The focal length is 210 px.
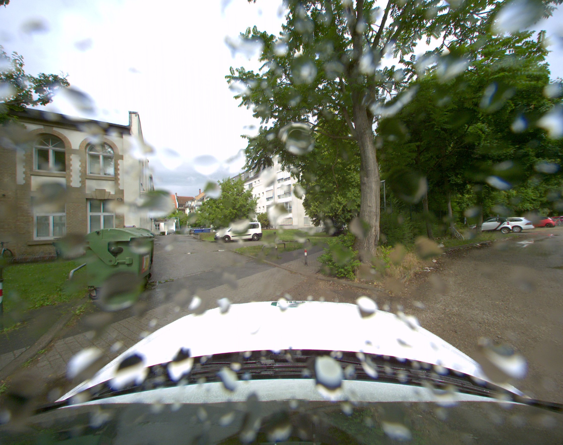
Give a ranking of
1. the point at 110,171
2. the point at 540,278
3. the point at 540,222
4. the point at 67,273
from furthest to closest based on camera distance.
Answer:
the point at 540,222 → the point at 110,171 → the point at 67,273 → the point at 540,278

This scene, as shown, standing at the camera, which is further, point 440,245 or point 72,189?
point 72,189

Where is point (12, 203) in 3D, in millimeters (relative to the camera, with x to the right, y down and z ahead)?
(-13850, -888, 10681)

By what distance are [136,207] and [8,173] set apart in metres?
5.51

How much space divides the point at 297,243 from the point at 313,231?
25145 mm

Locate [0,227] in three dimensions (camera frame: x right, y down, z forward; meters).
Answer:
(-14.13, 0.31, 10.46)

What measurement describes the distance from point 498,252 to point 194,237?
33.4 meters

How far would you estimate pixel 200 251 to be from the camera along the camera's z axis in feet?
40.1

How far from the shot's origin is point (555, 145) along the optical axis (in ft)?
39.1

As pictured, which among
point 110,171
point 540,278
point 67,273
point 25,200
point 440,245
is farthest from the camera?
point 110,171

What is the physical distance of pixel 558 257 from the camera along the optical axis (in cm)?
711

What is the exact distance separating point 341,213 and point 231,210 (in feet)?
49.4

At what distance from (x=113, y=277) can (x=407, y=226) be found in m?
10.6

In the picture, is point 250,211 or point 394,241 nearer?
point 394,241

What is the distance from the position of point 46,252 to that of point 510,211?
49526 mm

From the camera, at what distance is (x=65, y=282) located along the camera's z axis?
5.15m

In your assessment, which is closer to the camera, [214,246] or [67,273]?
[67,273]

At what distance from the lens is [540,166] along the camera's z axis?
43.1 feet

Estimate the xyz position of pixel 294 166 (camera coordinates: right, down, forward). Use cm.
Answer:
(26, -154, 601)

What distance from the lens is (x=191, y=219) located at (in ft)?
239

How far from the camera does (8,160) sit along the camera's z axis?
1063cm

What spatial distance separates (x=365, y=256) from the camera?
17.4 feet

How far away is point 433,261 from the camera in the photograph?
7.00 meters
